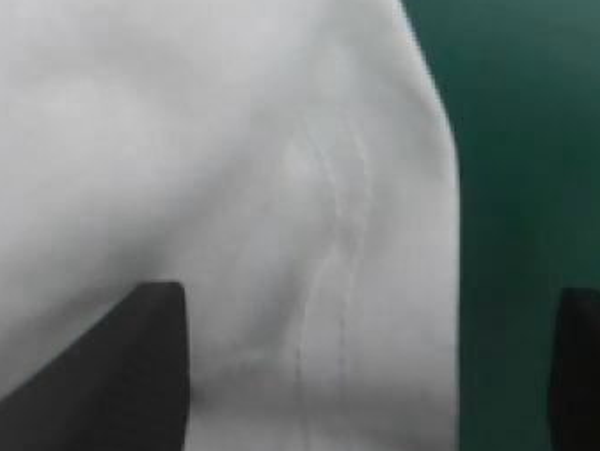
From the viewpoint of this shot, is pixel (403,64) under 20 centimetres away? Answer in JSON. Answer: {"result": true}
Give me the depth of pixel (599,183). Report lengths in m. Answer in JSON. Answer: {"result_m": 0.130}
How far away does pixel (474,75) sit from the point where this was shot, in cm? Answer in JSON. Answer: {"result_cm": 12.6}
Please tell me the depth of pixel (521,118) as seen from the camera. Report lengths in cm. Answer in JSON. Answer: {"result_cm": 12.7}
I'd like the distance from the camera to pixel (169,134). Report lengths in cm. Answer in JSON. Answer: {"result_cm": 12.9}
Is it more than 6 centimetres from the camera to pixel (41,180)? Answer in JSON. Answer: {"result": true}
